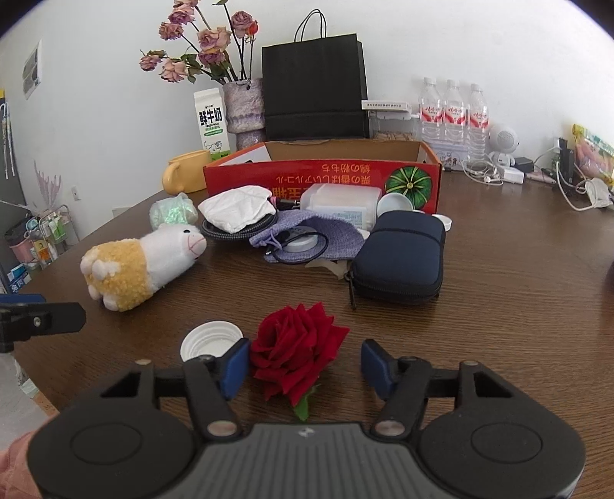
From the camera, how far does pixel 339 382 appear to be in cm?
15.7

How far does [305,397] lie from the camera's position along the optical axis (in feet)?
0.48

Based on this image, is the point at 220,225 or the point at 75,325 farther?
the point at 220,225

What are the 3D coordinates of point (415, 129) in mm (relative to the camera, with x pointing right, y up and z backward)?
(260, 355, -586)

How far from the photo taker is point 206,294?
240mm

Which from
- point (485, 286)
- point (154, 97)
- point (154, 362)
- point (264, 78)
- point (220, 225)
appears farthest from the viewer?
point (154, 97)

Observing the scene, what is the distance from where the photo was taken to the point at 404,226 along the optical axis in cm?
24.8

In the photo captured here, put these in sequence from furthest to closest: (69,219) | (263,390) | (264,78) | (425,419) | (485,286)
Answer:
(69,219), (264,78), (485,286), (263,390), (425,419)

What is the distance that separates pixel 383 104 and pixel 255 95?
1.101 ft

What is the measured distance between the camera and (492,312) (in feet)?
0.62

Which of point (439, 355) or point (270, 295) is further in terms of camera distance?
point (270, 295)

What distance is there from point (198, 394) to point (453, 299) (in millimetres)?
200

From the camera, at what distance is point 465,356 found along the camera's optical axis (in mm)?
160

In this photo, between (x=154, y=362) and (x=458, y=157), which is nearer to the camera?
(x=154, y=362)

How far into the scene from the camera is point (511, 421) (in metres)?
0.05

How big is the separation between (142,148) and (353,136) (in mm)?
861

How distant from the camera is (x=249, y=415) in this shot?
142mm

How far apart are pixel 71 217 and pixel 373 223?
6.337 feet

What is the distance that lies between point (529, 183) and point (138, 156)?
4.405 ft

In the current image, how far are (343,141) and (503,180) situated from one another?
365 mm

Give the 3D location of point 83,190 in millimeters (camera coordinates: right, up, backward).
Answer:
(-1248, 483, -1173)

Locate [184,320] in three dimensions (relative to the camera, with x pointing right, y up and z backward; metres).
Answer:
(-0.098, -0.035, -0.213)

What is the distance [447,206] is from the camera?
14.76 inches
